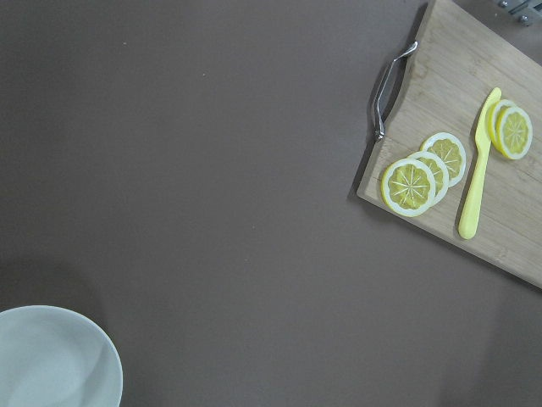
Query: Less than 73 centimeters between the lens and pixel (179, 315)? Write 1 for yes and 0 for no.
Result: 1
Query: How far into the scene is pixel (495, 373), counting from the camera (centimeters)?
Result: Approx. 44.7 centimeters
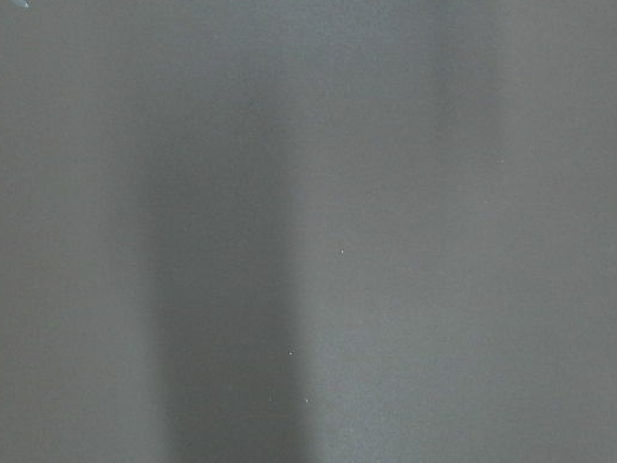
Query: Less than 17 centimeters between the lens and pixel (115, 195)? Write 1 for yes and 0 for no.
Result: 0
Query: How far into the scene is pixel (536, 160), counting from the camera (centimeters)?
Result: Approx. 33.4 centimeters
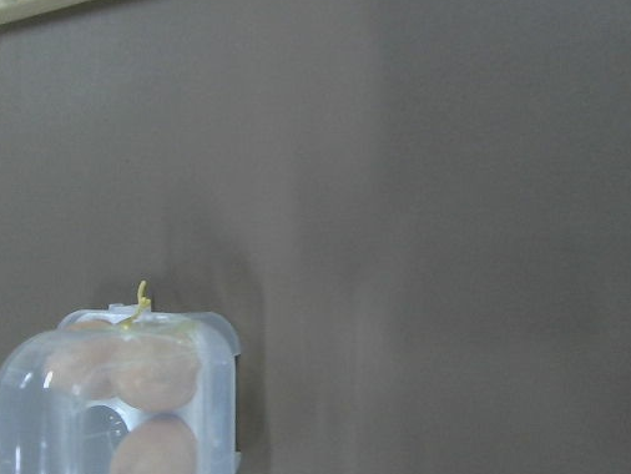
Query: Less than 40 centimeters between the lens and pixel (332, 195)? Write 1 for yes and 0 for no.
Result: 1
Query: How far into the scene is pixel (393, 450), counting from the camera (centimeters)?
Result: Approx. 26.8 centimeters
